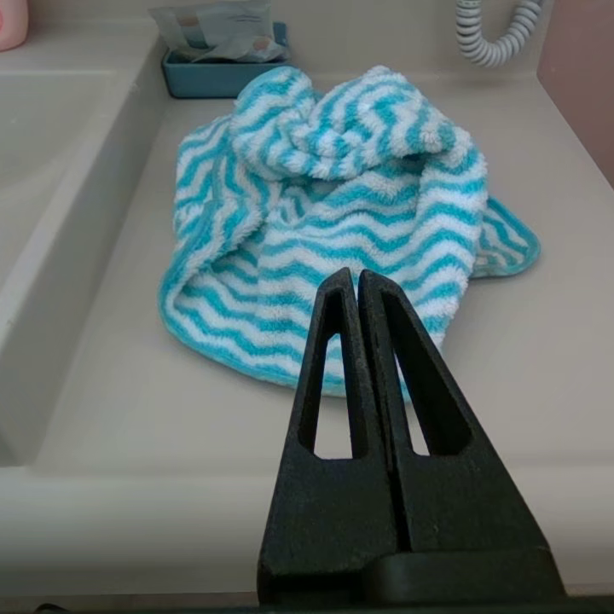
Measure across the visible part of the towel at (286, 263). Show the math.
True size ~ 19.0 cm
Endpoints: (189, 347), (451, 122)
Apparent size = sqrt((451 - 189)**2 + (347 - 122)**2) = 345 px
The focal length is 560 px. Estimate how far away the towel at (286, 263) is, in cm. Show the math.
Distance from the camera = focal length * true size / apparent size = 560 * 19.0 / 345 = 30.8 cm
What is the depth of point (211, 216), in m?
0.340
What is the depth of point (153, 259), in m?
0.365
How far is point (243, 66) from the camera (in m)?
0.464
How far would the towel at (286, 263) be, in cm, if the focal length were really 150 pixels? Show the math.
Distance from the camera = focal length * true size / apparent size = 150 * 19.0 / 345 = 8.3 cm
